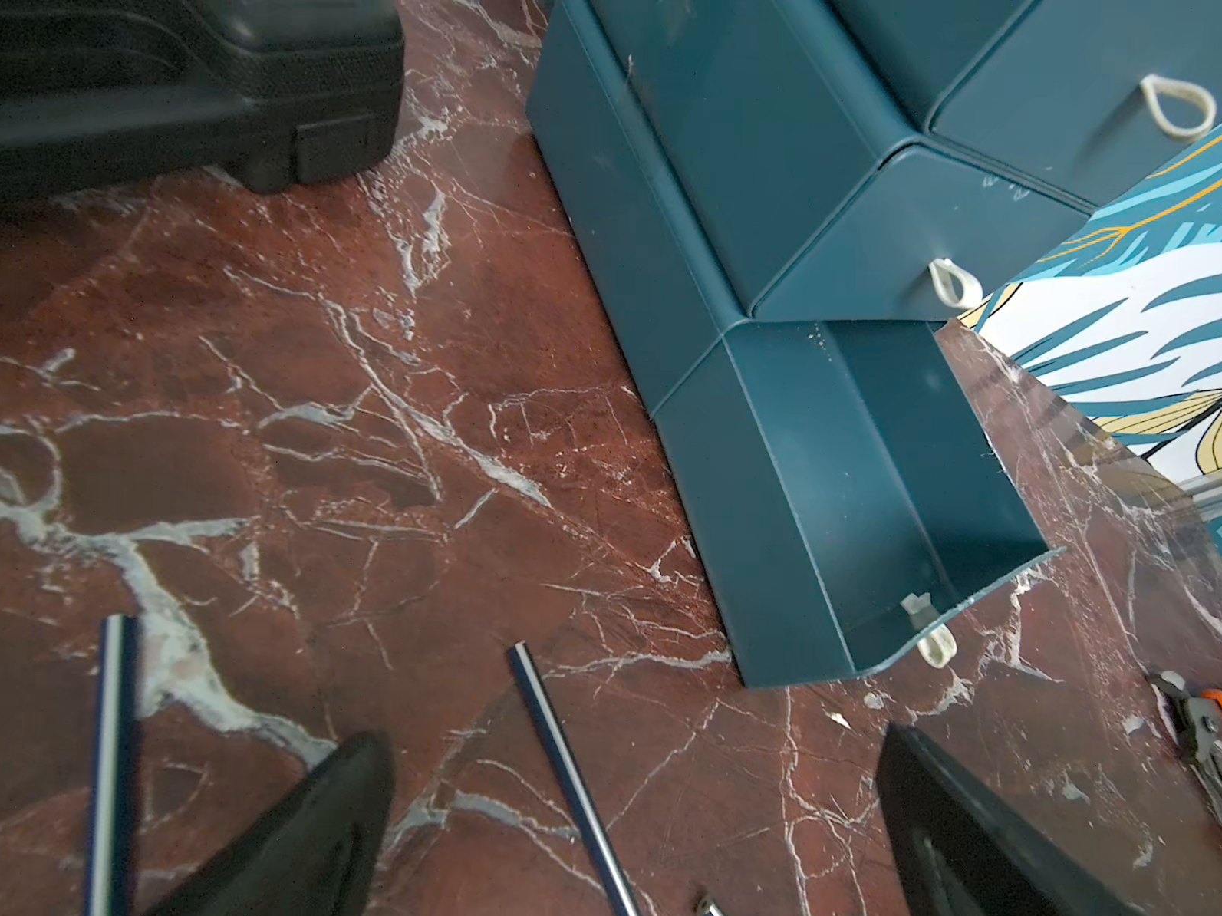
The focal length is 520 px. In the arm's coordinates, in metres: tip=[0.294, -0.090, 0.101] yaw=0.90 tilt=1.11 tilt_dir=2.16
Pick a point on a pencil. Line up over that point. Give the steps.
Pencil: at (568, 765)
Where the gripper would land: (485, 771)
Offset right in the image ≈ 0.025 m
Offset up in the image ≈ 0.002 m
Image right, in the arm's axes = (cos(yaw), sin(yaw)) = (cos(0.90), sin(0.90)) = (0.622, 0.783)
Image up, in the arm's axes = (-sin(yaw), cos(yaw)) = (-0.783, 0.622)
Move = offset right * image right + offset up * image up = 0.025 * (0.622, 0.783) + 0.002 * (-0.783, 0.622) = (0.014, 0.021) m
Target = tip + move = (0.294, -0.090) + (0.014, 0.021) = (0.308, -0.069) m
Distance to move = sqrt(0.014^2 + 0.021^2) = 0.025 m
Lined up before moving (within 0.02 m)? 0.025 >= 0.02, so no
